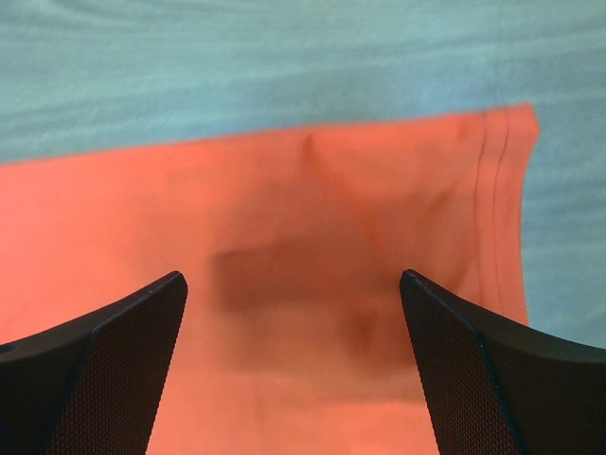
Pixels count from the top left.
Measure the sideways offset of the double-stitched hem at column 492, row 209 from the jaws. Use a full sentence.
The side offset from the fingertips to the double-stitched hem at column 492, row 209 works out to 80 mm right.
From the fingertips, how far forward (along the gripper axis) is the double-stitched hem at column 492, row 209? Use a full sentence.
For the fingertips to be even with the double-stitched hem at column 492, row 209, the arm must advance 18 mm.
